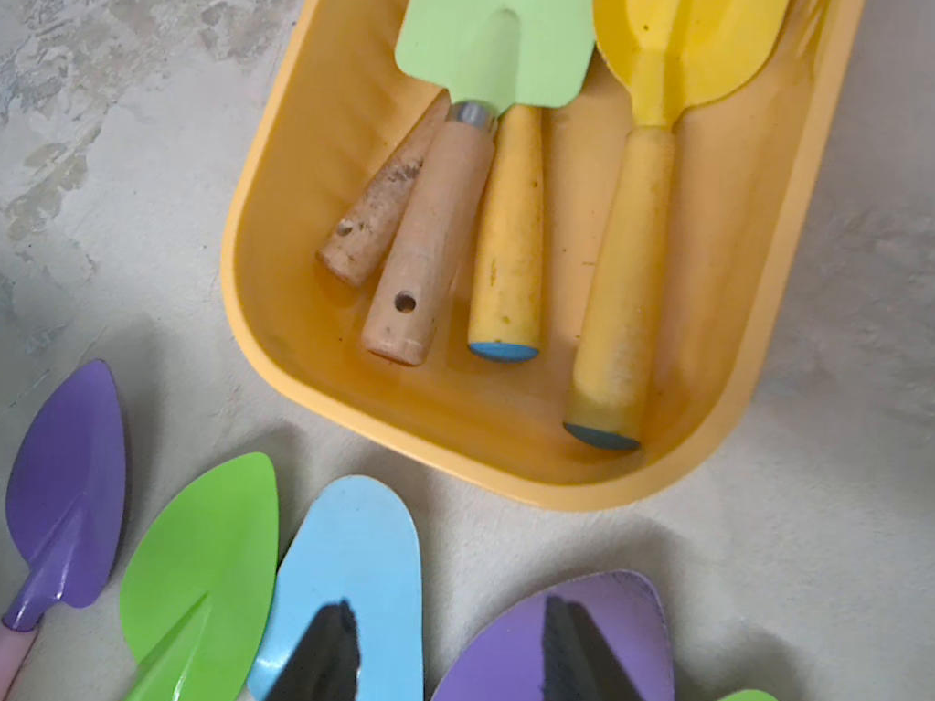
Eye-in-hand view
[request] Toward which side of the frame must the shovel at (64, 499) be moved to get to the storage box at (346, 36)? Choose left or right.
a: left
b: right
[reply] b
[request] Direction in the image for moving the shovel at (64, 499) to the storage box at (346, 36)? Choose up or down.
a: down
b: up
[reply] b
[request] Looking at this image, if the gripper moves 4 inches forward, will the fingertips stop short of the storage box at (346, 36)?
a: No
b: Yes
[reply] b
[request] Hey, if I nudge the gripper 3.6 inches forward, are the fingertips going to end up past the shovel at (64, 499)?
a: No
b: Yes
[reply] a
